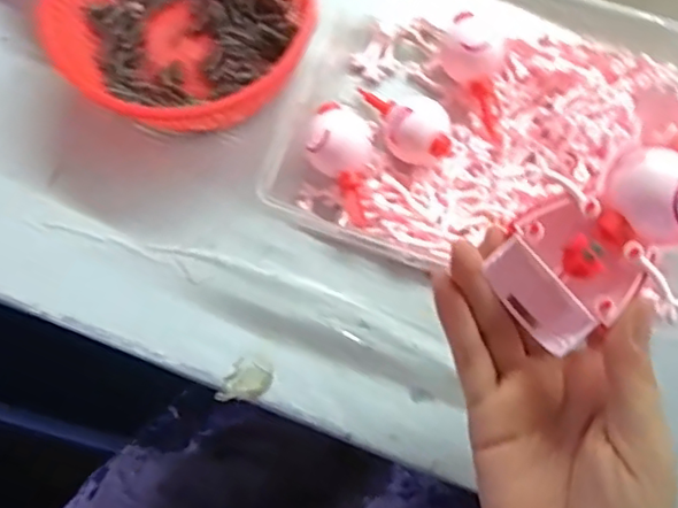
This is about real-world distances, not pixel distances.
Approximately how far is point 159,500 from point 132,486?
0.089ft

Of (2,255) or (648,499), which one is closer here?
(648,499)

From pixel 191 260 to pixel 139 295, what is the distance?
0.102 feet

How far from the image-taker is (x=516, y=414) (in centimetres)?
26.3

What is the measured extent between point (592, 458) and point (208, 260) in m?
0.217

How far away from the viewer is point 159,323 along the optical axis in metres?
0.360

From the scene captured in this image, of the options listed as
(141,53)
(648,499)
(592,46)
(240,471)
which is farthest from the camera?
(240,471)

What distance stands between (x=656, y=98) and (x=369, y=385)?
0.189 m

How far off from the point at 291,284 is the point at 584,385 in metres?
0.160

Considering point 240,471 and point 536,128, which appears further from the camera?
point 240,471

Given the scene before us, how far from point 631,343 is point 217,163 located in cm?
24.4

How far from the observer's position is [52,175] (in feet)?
1.286

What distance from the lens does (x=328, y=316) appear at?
354 mm

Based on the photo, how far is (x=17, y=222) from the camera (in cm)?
38.3

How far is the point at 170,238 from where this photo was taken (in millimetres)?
374

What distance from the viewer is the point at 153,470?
0.579 m

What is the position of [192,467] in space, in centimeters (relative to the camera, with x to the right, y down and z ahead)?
(-11.8, 17.6, 58.3)

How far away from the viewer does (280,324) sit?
0.355m

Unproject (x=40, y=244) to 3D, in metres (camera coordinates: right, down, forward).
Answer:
(-0.154, -0.005, 0.378)

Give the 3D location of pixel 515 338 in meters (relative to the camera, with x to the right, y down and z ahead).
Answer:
(0.072, 0.034, 0.269)

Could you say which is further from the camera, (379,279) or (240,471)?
(240,471)

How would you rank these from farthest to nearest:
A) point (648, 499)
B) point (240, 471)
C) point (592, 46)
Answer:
1. point (240, 471)
2. point (592, 46)
3. point (648, 499)

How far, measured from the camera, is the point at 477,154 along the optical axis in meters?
0.366
